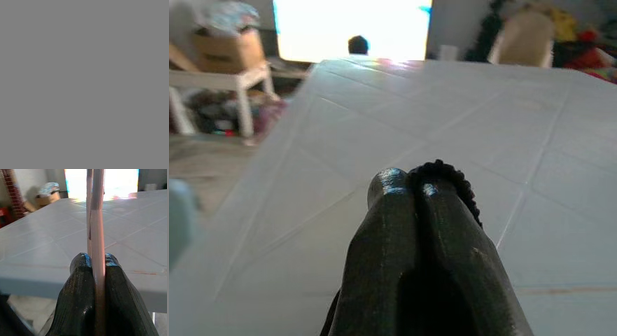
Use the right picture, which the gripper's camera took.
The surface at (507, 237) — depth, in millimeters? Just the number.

183

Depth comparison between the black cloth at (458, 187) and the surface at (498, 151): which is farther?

surface at (498, 151)

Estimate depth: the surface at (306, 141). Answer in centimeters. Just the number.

27.0

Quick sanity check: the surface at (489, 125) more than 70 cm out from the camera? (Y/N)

N

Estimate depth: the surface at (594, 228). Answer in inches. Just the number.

7.8

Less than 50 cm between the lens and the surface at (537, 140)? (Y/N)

Y

